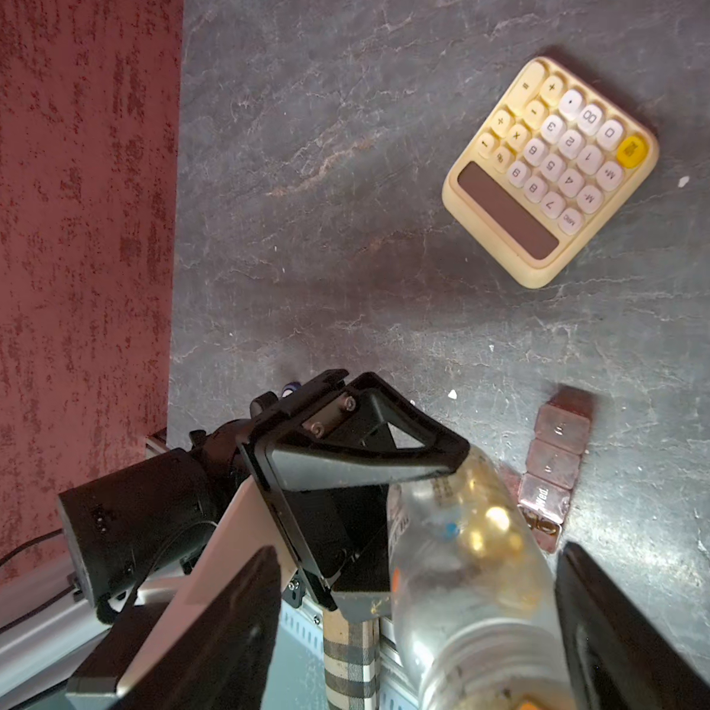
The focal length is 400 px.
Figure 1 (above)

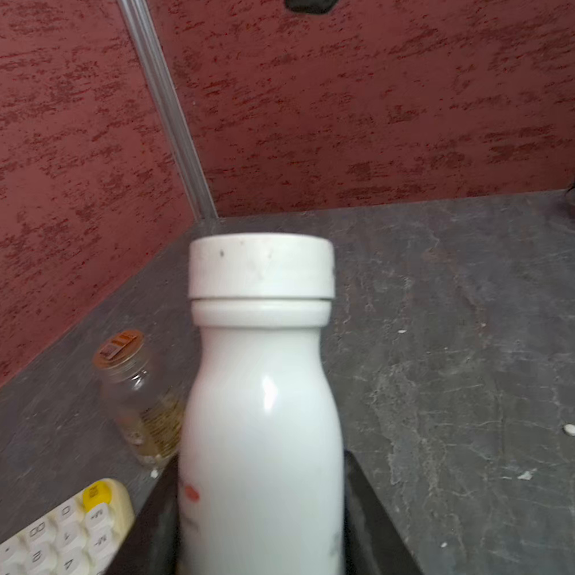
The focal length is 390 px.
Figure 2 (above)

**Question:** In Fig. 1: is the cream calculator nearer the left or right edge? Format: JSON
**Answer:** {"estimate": "right"}

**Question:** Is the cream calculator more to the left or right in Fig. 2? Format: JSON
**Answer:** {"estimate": "left"}

